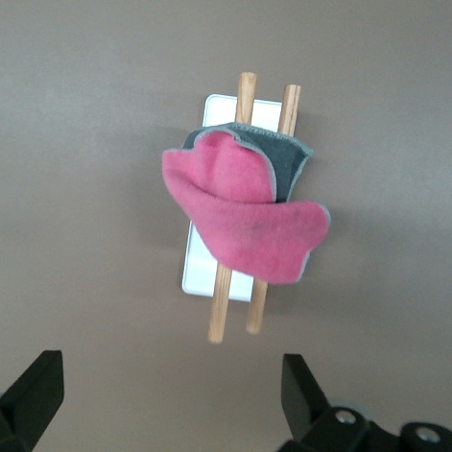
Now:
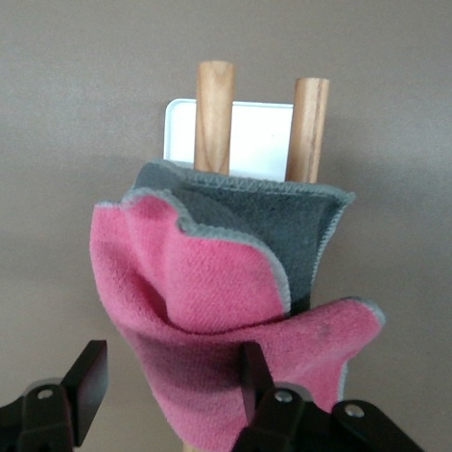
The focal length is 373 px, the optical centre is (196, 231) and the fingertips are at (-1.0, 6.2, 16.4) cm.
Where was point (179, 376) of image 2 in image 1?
[221, 222]
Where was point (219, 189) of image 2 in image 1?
[247, 131]
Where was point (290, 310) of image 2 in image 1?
[276, 200]
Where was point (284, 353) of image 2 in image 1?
[274, 218]
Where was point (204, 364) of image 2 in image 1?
[233, 218]
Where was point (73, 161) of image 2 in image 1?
[142, 129]
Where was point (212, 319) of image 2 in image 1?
[239, 194]
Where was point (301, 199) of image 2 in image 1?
[284, 142]
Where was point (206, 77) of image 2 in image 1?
[244, 79]
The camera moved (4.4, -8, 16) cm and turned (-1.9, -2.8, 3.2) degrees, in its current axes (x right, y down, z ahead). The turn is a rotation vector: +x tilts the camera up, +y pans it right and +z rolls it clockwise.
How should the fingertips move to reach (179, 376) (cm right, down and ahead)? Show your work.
In image 1: (221, 222)
Lens distortion: small
Corrected for the turn = (221, 222) rotated by (1.9, 2.8, -3.2) degrees = (239, 208)
Disparity in y = 208 − 376 = -168 px
Pixels from centre = 208 − 231 = -23 px
Depth = (focal length × move down − pixels from centre × move ahead) / disparity = (373 × (-8) − (-23) × 16) / (-168) = (-2984 − (-368)) / (-168) = -2616 / (-168) = 15.6 cm
Right of the camera = (x − centre x) × depth / focal length = (179 − 196) × 15.6 / 373 = -0.7 cm
Down from the camera = (y − centre y) × depth / focal length = (376 − 231) × 15.6 / 373 = 6.1 cm
Offset = (right, down, depth) − fingertips = (-0.7, 6.1, 15.6) − (-1.0, 6.2, 16.4) = (0.3, -0.1, -0.8) cm
Between the fingers? yes
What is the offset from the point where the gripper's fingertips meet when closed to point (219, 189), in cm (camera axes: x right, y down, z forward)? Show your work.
In image 1: (247, 131)
Lens distortion: small
Corrected for the turn = (247, 131) rotated by (1.9, 2.8, -3.2) degrees = (260, 114)
Disparity in y = 114 − 189 = -75 px
Pixels from centre = 114 − 231 = -117 px
Depth = (focal length × move down − pixels from centre × move ahead) / disparity = (373 × (-8) − (-117) × 16) / (-75) = (-2984 − (-1872)) / (-75) = -1112 / (-75) = 14.8 cm
Right of the camera = (x − centre x) × depth / focal length = (219 − 196) × 14.8 / 373 = 0.9 cm
Down from the camera = (y − centre y) × depth / focal length = (189 − 231) × 14.8 / 373 = -1.7 cm
Offset = (right, down, depth) − fingertips = (0.9, -1.7, 14.8) − (-1.0, 6.2, 16.4) = (1.9, -7.9, -1.6) cm
Between the fingers? no
